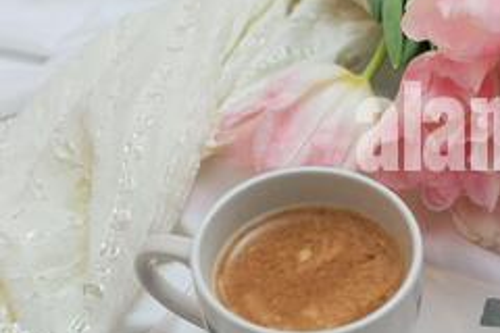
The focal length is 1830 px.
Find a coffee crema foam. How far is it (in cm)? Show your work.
Position in the image: (309, 269)
Edge pixels: (215, 277), (403, 261)
Apparent size = √((403 − 215)² + (277 − 261)²) = 189 px
Physical size ≈ 6.8 cm
Depth = focal length × physical size ÷ apparent size = 1830 × 6.8 ÷ 189 = 65.8 cm
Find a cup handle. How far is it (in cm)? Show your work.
Position in the image: (161, 284)
Edge pixels: (153, 238), (196, 325)
Apparent size = √((196 − 153)² + (325 − 238)²) = 97 px
Physical size ≈ 3.6 cm
Depth = focal length × physical size ÷ apparent size = 1830 × 3.6 ÷ 97 = 67.9 cm
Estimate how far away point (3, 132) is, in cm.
78.4
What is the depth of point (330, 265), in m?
0.668
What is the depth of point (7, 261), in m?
0.708
